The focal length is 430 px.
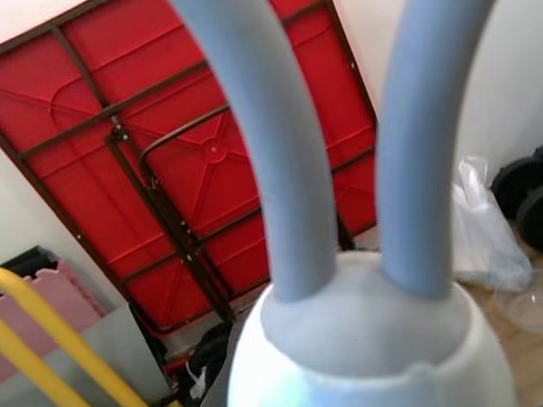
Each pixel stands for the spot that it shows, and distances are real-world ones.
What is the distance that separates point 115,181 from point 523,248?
3.675 feet

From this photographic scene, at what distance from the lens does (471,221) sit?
113.5cm

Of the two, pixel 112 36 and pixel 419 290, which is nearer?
pixel 419 290

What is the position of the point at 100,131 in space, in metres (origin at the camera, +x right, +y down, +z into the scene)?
(-0.426, -0.180, 1.076)

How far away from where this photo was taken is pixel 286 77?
0.063 meters

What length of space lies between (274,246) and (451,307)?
3.2 centimetres

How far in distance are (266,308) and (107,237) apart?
3.923ft

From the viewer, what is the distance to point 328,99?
3.690 feet

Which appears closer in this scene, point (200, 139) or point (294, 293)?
point (294, 293)

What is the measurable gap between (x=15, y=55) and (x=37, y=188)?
1.057ft

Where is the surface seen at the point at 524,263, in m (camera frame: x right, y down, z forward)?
(0.662, 0.157, 1.082)

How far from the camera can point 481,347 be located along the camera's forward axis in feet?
0.227

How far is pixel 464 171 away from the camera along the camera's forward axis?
115.7cm

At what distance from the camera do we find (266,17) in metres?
0.062

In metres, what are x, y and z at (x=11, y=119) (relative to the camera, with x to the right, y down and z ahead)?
(-0.620, -0.202, 1.034)

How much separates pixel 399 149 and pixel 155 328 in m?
1.348

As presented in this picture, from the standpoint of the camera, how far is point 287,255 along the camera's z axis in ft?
0.235

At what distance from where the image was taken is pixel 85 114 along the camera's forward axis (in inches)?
41.48

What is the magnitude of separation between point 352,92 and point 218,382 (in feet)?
3.631

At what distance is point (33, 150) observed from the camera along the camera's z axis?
3.497ft

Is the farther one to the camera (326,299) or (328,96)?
(328,96)
